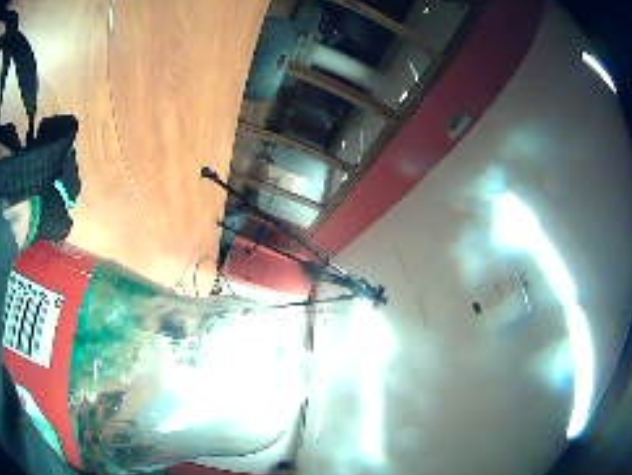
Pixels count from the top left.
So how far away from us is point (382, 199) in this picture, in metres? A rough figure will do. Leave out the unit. 1.6
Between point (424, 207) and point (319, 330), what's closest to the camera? point (424, 207)
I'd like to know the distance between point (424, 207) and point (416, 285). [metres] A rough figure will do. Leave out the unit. 0.6
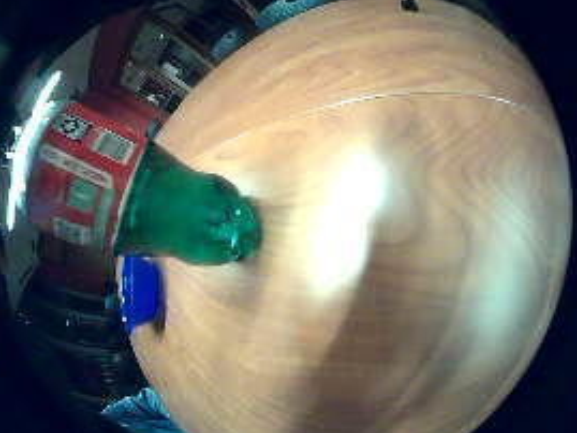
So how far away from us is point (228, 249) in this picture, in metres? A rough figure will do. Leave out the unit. 0.1
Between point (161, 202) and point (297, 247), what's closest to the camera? point (161, 202)
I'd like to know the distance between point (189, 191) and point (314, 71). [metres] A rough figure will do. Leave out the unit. 0.2
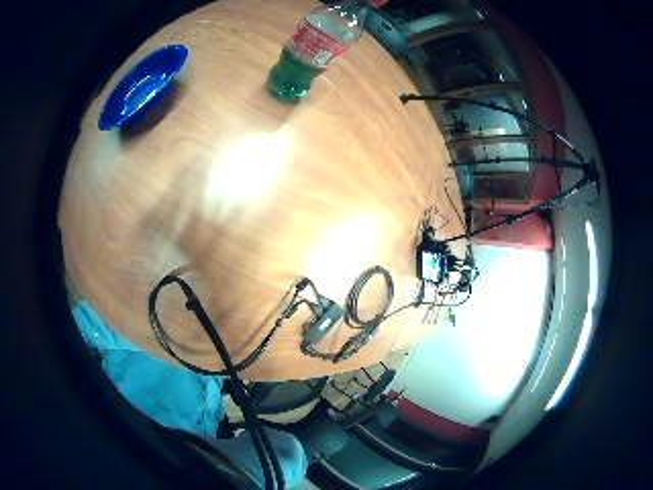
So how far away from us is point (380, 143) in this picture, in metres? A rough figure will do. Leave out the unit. 0.4
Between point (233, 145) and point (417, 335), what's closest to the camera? point (233, 145)
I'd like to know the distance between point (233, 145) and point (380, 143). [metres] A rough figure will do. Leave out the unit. 0.3
